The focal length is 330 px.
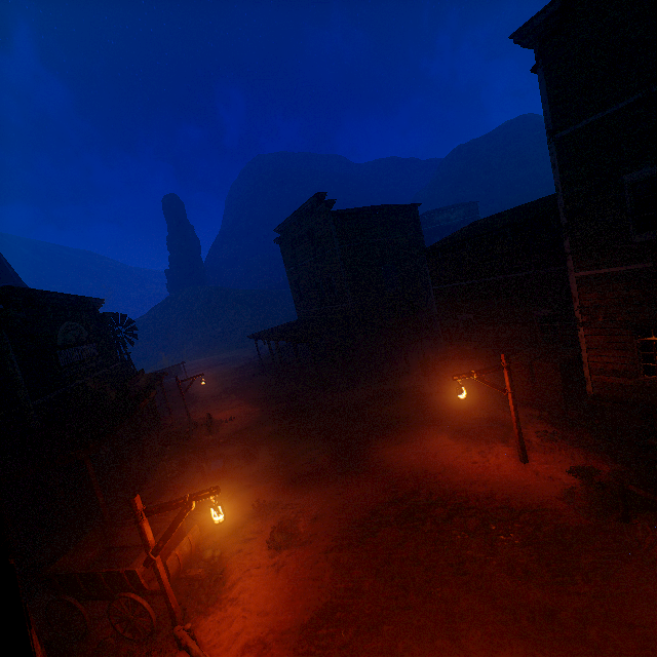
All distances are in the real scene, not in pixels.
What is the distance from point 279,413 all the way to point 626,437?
15.3m

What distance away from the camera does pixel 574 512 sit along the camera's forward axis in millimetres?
7648

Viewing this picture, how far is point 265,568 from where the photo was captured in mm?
8250

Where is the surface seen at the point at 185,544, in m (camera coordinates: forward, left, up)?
(7.66, 3.34, -5.04)

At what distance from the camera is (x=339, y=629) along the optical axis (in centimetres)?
633

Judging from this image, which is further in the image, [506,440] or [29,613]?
[506,440]

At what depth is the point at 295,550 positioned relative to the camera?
8.59 meters

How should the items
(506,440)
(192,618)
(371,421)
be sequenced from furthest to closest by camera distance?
(371,421) → (506,440) → (192,618)

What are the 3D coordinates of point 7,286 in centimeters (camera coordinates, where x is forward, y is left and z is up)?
(1055, 1030, 133)

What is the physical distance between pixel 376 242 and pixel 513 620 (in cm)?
2161

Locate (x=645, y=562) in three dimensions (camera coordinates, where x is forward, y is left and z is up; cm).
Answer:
(619, -597, -440)

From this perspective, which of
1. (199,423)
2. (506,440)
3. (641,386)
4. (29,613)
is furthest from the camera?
(199,423)

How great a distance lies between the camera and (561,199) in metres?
9.69

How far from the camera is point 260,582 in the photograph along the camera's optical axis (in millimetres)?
7848

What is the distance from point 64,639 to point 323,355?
63.7 feet

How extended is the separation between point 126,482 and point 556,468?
46.0 ft

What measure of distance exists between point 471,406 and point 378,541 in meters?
8.06

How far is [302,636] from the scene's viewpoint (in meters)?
6.37

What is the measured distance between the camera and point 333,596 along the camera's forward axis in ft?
23.1

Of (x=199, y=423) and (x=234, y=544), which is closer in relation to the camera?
(x=234, y=544)

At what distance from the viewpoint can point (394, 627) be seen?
6.13 metres

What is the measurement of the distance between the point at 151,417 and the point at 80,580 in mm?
12916
